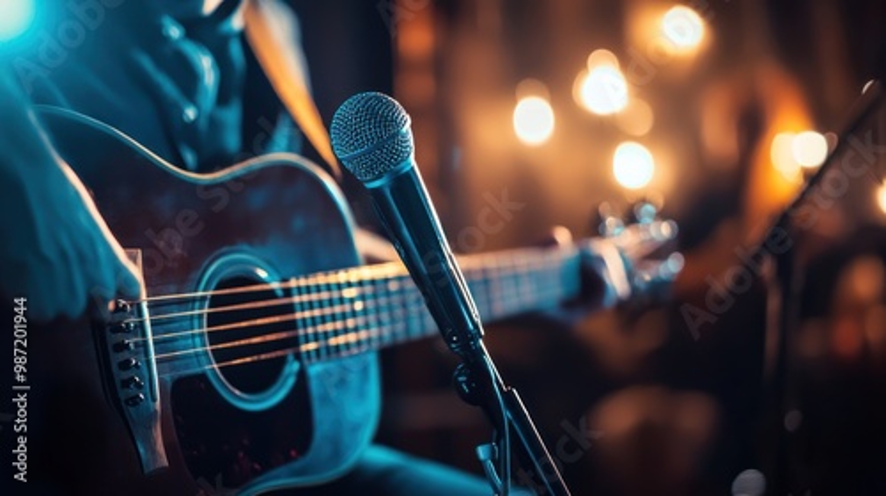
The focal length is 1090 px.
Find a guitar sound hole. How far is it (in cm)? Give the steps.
Pixel: (250, 335)
Opposite edges: (241, 277), (257, 394)
Size in pixels = sqrt((257 - 241)^2 + (394 - 277)^2) = 118 px
Actual size: about 9.1 cm
Distance from the camera = focal length * actual size / size in pixels = 1090 * 9.1 / 118 = 84.1 cm
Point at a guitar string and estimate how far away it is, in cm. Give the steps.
Pixel: (348, 275)
Opposite edges: (121, 300), (571, 247)
Size in pixels = sqrt((571 - 121)^2 + (300 - 247)^2) = 453 px
Actual size: about 39.3 cm
Distance from the camera = focal length * actual size / size in pixels = 1090 * 39.3 / 453 = 94.6 cm
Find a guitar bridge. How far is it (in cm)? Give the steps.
Pixel: (133, 378)
Opposite edges: (137, 254), (151, 472)
Size in pixels = sqrt((151 - 137)^2 + (472 - 254)^2) = 218 px
Actual size: about 14.9 cm
Distance from the camera = focal length * actual size / size in pixels = 1090 * 14.9 / 218 = 74.5 cm
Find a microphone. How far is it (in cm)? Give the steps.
Pixel: (408, 209)
Opposite edges: (355, 96), (472, 358)
Size in pixels = sqrt((472 - 355)^2 + (358 - 96)^2) = 287 px
Actual size: about 19.1 cm
Distance from the camera = focal length * actual size / size in pixels = 1090 * 19.1 / 287 = 72.5 cm
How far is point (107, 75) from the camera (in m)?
0.894
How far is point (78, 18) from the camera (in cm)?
88.0
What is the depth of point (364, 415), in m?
0.957
